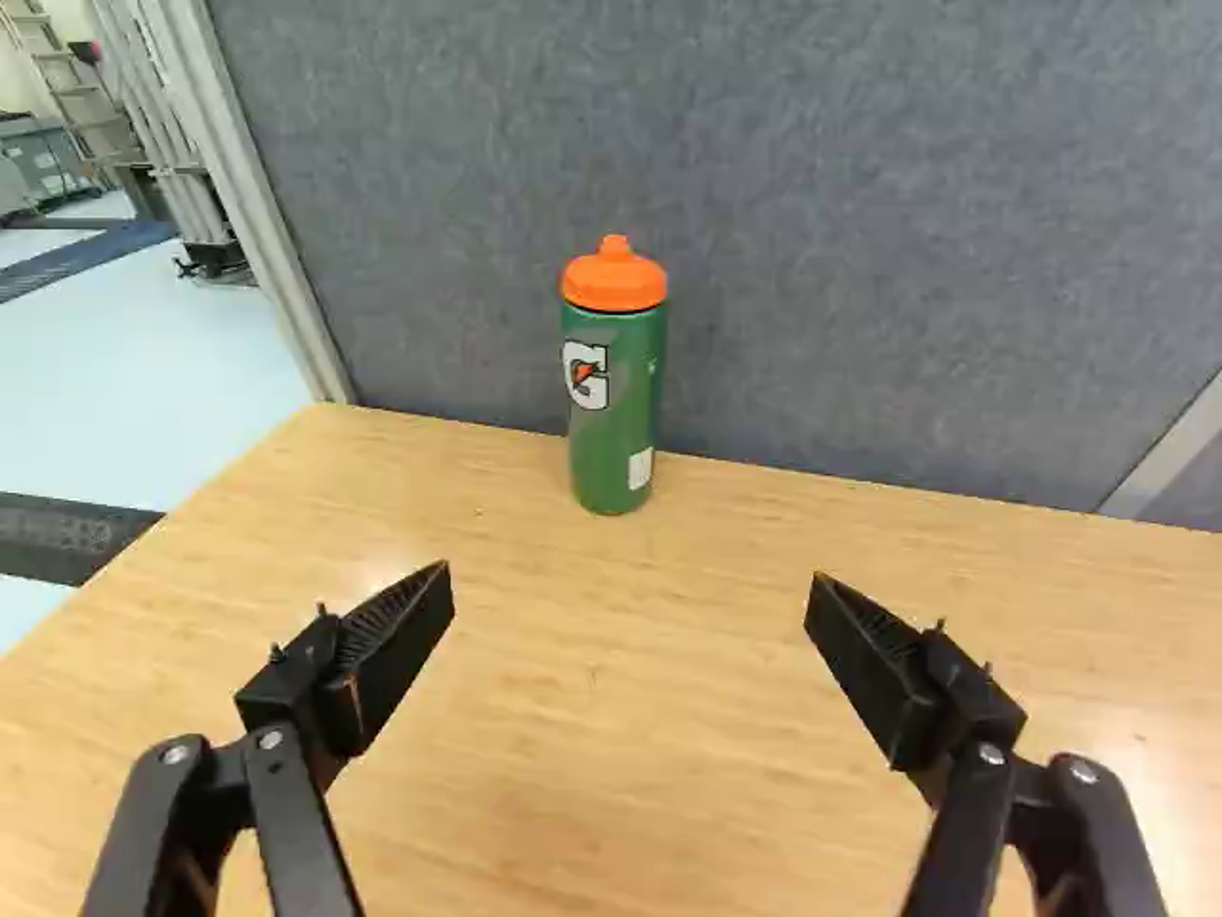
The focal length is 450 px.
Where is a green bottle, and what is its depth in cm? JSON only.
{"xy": [613, 405], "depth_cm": 32.8}
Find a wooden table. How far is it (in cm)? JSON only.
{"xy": [573, 707], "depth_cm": 28.4}
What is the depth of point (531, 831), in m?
0.24
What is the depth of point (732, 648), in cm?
31.6
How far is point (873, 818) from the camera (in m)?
0.24
